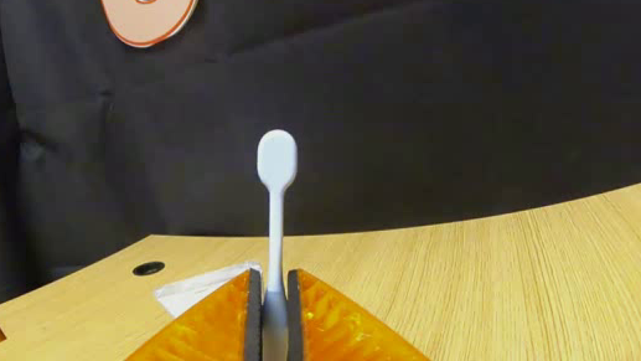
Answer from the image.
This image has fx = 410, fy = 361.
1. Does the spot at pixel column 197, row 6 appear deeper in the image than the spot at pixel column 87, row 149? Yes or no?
No.
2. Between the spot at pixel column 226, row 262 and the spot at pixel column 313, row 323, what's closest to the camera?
spot at pixel column 313, row 323
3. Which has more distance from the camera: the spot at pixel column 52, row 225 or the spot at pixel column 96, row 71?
spot at pixel column 52, row 225
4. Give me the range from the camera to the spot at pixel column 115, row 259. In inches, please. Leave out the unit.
24.8
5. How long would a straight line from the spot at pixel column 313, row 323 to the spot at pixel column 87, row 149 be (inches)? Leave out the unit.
29.9
